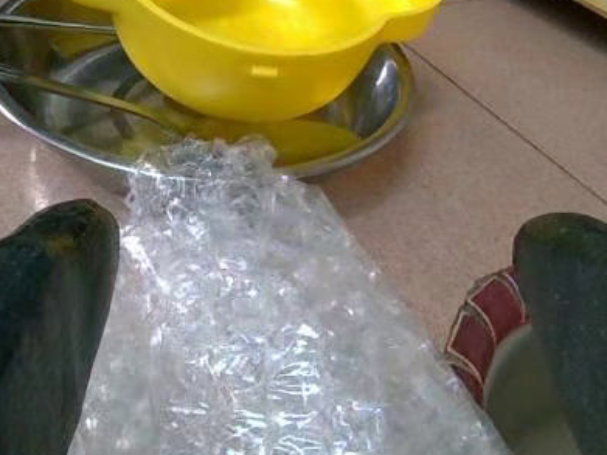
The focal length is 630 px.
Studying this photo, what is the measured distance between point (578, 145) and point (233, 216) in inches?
8.09

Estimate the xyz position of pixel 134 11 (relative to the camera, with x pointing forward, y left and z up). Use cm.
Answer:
(19.7, 5.6, 7.1)

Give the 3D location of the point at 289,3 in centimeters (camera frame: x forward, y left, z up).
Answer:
(27.9, 0.7, 10.2)

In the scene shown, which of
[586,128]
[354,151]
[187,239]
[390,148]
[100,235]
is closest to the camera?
[100,235]

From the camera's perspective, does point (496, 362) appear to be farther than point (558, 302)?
Yes

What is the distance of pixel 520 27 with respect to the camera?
373 millimetres

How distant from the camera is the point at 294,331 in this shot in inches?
4.98

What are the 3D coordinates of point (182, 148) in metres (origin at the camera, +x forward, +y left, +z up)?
(0.159, 0.032, 0.021)

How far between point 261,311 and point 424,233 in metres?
0.11

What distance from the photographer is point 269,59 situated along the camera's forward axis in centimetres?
19.9

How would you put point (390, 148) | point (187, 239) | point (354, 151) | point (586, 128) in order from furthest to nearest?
point (586, 128), point (390, 148), point (354, 151), point (187, 239)

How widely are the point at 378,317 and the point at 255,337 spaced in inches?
1.00

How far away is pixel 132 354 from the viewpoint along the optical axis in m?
0.13

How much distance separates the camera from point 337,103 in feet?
0.83

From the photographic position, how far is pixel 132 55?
21.4 centimetres

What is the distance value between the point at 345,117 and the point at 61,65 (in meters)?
0.12

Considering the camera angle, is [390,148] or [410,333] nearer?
[410,333]

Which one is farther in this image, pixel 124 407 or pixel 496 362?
pixel 496 362

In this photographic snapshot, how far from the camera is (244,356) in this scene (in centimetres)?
12.4

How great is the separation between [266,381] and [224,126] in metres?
0.13

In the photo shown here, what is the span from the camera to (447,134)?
0.28 meters

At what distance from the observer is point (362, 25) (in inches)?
10.07

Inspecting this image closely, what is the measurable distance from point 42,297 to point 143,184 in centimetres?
8.9
